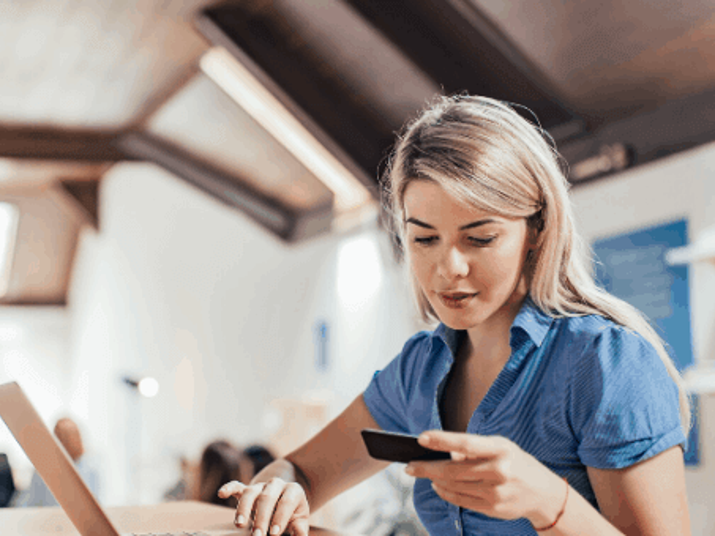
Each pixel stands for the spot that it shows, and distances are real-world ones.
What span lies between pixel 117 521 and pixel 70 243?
11059 mm

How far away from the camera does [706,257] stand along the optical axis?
378 centimetres

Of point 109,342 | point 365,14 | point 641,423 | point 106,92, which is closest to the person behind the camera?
point 641,423

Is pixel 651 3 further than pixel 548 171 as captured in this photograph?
Yes

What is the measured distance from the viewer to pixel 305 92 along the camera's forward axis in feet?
20.2

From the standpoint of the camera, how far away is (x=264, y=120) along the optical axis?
6.99 m

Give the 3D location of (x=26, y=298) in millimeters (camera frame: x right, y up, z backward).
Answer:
(-4227, -393, -12399)

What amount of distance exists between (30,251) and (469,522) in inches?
449

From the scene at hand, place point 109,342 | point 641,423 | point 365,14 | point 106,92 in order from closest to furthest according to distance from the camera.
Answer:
point 641,423
point 365,14
point 106,92
point 109,342

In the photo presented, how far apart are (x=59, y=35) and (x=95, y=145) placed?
8.36 ft

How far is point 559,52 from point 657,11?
599mm

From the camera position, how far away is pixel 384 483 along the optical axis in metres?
5.85

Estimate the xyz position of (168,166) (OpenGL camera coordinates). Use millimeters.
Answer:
(-1629, 875, -8427)

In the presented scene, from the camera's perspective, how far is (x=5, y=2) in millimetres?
5675

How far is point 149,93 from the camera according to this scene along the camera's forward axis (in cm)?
758

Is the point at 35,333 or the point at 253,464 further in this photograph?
the point at 35,333

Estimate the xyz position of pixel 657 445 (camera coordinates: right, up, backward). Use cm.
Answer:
(32, -19, -108)

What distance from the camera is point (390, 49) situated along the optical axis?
5.38 metres

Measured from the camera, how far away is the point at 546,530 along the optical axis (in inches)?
39.8

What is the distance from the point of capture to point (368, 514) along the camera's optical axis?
6523mm

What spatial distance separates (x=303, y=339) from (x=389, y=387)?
6137 mm

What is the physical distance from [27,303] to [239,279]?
5.23 metres

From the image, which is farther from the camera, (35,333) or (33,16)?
(35,333)
